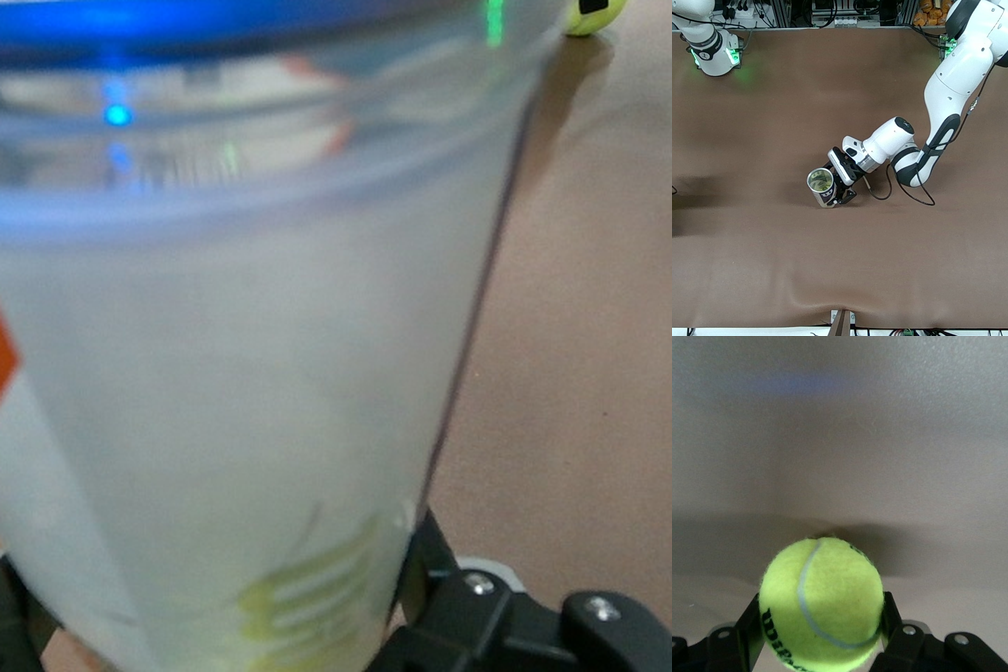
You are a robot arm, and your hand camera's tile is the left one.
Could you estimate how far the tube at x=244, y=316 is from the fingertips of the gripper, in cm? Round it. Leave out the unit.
7
